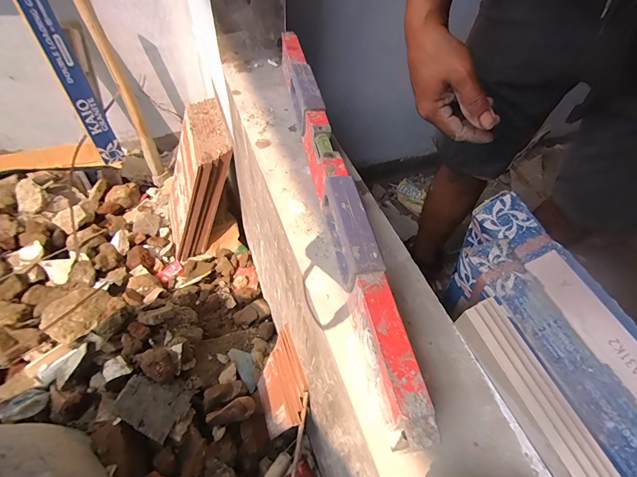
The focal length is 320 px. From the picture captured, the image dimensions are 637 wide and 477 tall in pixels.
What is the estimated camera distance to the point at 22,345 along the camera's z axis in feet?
2.152

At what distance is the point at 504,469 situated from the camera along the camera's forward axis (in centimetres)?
23.8

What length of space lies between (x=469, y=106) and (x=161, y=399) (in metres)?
0.681

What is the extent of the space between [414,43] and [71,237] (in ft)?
3.184

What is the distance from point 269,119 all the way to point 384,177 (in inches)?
28.46

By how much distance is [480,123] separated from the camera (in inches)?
13.65

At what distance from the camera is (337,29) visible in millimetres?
691

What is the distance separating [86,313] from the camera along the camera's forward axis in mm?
709

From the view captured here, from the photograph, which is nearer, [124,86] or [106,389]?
[106,389]

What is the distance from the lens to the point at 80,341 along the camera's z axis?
0.671 meters

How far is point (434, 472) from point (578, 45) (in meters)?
0.472

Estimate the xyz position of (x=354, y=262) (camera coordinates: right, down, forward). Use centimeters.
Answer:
(3.0, 2.0, 26.9)

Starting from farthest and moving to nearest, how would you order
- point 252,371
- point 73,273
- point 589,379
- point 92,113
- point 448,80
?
point 92,113 > point 73,273 > point 252,371 > point 448,80 > point 589,379

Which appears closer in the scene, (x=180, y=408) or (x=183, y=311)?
(x=180, y=408)

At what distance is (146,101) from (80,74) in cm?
23.0

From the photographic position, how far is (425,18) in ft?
1.087

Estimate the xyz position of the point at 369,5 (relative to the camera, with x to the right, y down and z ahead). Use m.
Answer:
(0.113, -0.517, 0.716)

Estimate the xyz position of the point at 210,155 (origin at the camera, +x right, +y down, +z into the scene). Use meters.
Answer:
(-0.259, -0.198, 0.774)

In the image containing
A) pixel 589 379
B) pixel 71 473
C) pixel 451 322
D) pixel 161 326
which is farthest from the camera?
pixel 161 326

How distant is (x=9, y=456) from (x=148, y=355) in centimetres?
23.6

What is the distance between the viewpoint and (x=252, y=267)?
103.0 cm

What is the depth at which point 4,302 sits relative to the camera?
0.735m

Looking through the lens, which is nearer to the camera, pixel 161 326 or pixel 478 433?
pixel 478 433
